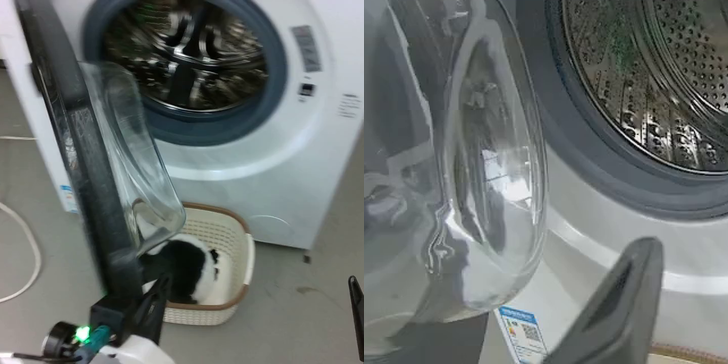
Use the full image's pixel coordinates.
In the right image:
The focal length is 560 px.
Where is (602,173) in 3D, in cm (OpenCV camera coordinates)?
(5.9, -1.1, 62.1)

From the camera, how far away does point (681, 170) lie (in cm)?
59.4

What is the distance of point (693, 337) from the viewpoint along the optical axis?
0.600 metres

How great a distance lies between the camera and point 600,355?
0.085 metres

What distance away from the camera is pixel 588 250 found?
2.167ft

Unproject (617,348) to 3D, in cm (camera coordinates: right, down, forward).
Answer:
(1.0, 2.6, 8.6)

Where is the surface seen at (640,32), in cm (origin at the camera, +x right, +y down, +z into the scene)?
(12.1, -20.1, 76.2)

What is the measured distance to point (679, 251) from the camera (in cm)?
57.9

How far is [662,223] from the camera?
1.913 feet

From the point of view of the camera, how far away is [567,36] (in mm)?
658

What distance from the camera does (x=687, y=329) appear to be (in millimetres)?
601

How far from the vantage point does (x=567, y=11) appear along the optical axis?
65.4 centimetres
